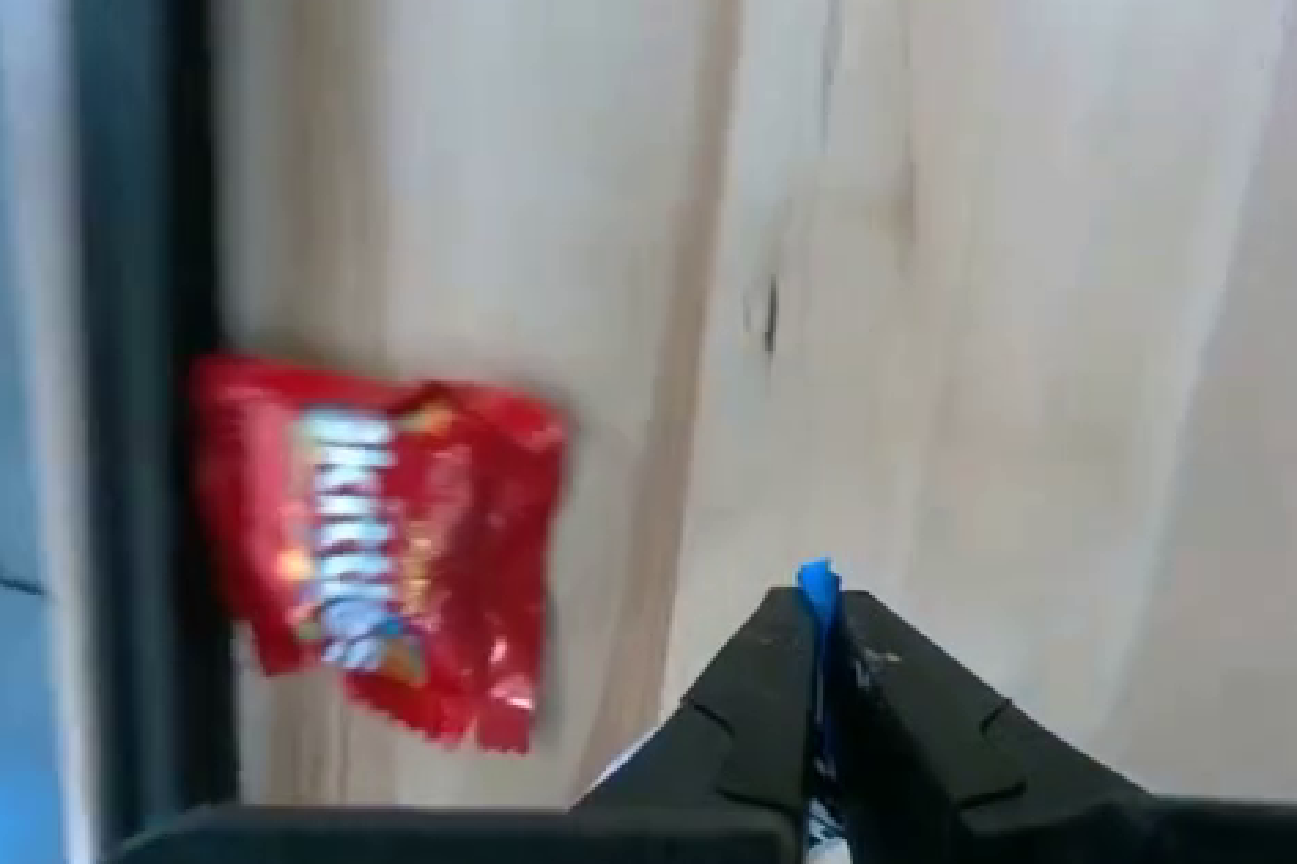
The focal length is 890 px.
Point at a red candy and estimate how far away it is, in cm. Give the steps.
Pixel: (382, 486)
Endpoints: (213, 534), (540, 573)
Apparent span = √((540 − 213)² + (573 − 534)²) = 329 px
Physical span ≈ 6.6 cm
Depth = focal length × physical span ÷ apparent span = 890 × 6.6 ÷ 329 = 17.9 cm
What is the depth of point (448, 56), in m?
0.158
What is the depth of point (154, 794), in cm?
18.9
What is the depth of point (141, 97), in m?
0.156
